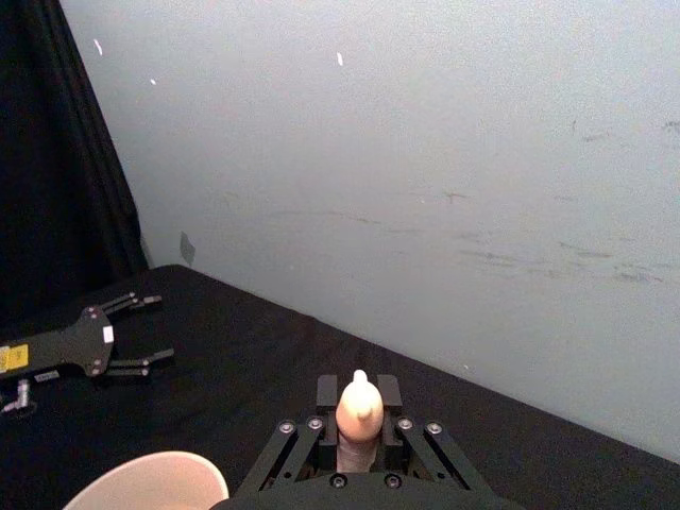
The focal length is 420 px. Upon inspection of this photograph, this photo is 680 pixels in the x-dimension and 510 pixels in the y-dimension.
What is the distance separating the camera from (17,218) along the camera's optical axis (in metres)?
0.851

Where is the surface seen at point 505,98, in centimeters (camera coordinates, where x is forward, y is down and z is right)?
(35.0, -13.2, 14.1)

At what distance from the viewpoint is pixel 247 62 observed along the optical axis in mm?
543

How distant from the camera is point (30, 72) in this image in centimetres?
83.2

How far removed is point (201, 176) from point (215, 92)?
16.3cm

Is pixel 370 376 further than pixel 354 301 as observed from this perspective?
No

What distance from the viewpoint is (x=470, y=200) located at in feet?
1.334

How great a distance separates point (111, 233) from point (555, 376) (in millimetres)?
930

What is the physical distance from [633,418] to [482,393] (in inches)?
5.37

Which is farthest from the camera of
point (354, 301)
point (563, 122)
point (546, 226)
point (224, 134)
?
point (224, 134)

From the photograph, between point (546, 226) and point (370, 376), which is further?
point (370, 376)

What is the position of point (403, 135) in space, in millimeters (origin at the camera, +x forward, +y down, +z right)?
(429, -123, 67)

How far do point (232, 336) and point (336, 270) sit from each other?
19.0 centimetres

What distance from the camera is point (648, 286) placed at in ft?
1.082

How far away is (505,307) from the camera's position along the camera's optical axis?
1.390ft

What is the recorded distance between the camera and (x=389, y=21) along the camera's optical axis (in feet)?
1.289

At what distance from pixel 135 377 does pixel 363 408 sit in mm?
326

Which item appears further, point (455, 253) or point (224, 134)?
point (224, 134)

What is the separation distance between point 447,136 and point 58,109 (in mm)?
848

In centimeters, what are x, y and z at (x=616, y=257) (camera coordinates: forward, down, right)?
(33.8, 0.2, 22.8)

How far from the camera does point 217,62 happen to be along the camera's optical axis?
1.918ft

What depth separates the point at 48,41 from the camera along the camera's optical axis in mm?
824

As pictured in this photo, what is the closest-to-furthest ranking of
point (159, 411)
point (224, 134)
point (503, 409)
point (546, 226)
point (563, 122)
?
point (563, 122), point (546, 226), point (503, 409), point (159, 411), point (224, 134)
